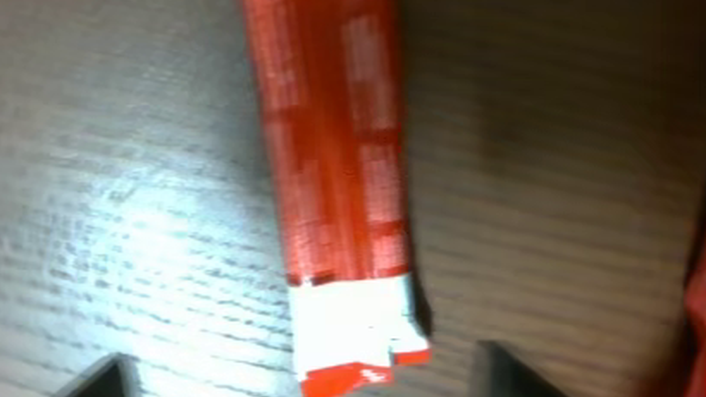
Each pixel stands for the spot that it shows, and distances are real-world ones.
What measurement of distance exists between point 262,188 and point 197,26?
0.039 metres

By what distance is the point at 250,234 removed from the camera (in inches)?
5.31

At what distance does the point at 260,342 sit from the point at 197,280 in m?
0.023

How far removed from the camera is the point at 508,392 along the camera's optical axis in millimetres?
81

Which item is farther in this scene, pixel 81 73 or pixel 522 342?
pixel 522 342

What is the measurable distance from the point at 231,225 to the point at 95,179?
35 millimetres

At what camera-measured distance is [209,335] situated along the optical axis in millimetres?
143

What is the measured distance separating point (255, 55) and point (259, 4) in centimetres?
1.0

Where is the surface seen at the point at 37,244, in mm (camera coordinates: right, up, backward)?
(-79, -12, -132)

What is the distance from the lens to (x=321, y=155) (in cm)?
11.9

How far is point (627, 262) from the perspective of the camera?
0.466 feet

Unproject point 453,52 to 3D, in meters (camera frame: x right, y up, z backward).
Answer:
(0.022, 0.032, -0.124)

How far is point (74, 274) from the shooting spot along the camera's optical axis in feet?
0.444

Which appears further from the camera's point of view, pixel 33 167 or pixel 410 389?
pixel 410 389

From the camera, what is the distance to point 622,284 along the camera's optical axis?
0.471ft

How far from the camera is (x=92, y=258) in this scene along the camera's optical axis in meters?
0.134

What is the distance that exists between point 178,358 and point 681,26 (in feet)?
0.464

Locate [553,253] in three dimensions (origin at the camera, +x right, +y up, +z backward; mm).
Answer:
(48, -13, -140)

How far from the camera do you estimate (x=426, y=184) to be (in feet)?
0.437

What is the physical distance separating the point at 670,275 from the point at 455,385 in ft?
0.193
